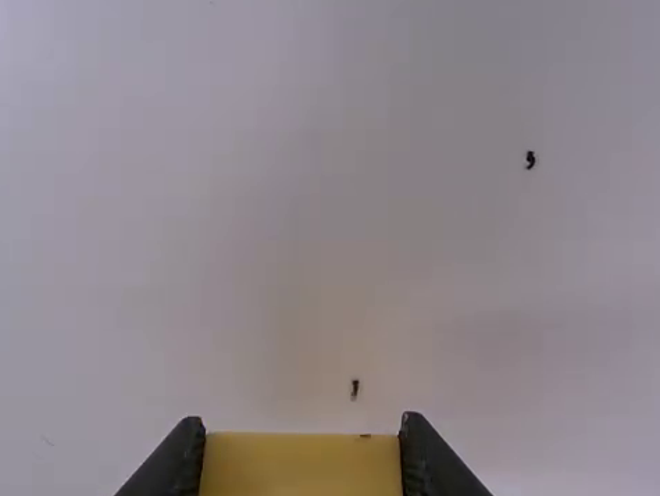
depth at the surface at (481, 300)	12 centimeters
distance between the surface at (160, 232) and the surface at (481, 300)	7 centimeters
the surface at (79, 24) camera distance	11 centimeters
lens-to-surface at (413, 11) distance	10 centimeters
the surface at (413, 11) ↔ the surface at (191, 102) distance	5 centimeters
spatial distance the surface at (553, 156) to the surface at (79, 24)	10 centimeters
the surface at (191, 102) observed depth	11 centimeters
